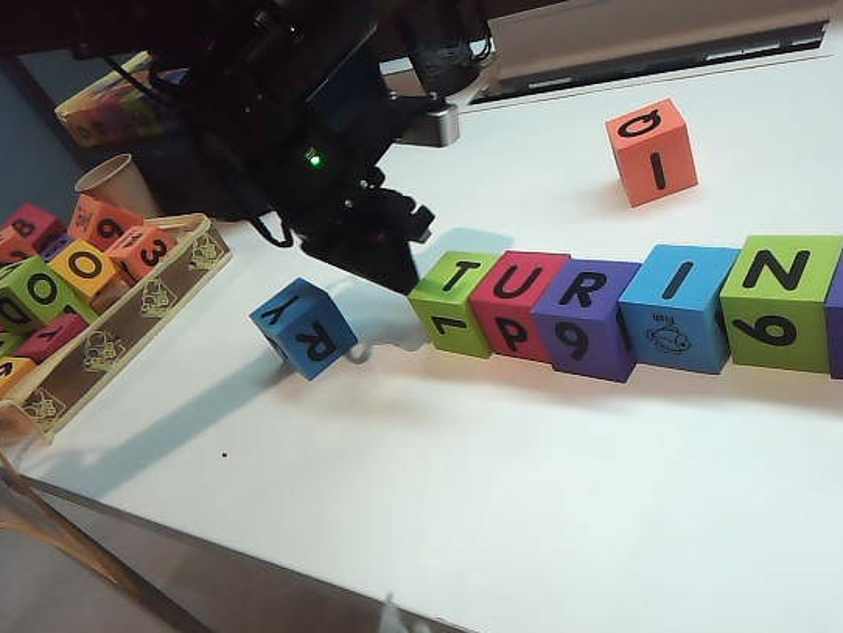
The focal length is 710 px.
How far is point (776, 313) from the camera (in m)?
0.349
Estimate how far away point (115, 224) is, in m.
0.801
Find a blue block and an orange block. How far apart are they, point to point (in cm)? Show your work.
Blue block: at (671, 307), depth ~ 37.3 cm
Orange block: at (649, 139), depth ~ 50.8 cm
Gap across the image ~ 13.4 cm
Depth gap = 50.8 - 37.3 = 13.5 cm
Distance = sqrt(gap across the image**2 + depth gap**2) = sqrt(13.4**2 + 13.5**2) = 19.0 cm
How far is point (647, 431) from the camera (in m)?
0.383
